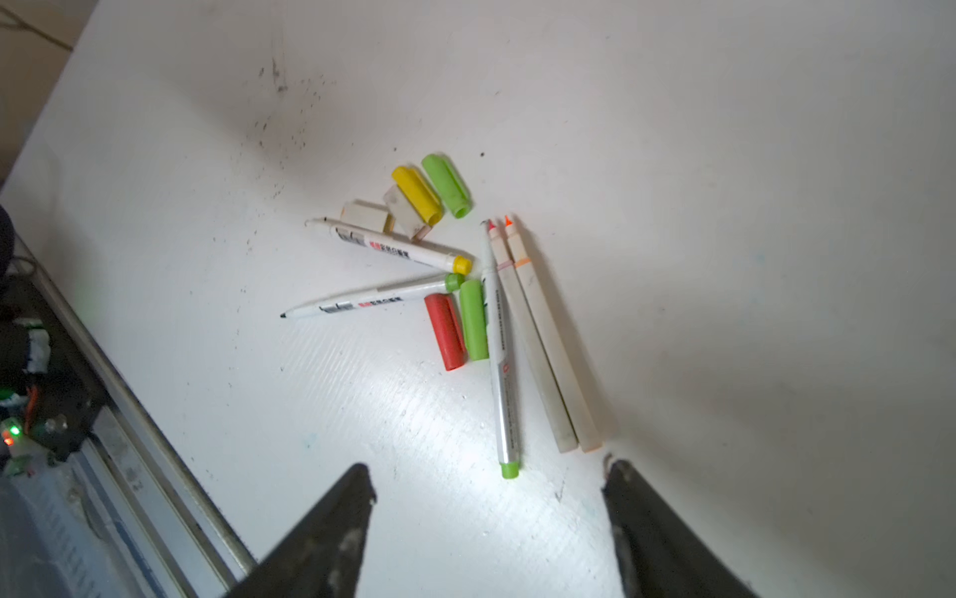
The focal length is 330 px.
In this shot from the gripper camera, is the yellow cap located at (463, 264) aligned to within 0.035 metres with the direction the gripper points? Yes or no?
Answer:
yes
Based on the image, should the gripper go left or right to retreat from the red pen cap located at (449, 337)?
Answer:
right
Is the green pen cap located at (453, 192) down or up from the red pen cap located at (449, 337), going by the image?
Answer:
up
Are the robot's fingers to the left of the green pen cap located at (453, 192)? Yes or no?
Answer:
no
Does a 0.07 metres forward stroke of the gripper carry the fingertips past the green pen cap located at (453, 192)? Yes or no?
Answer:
no
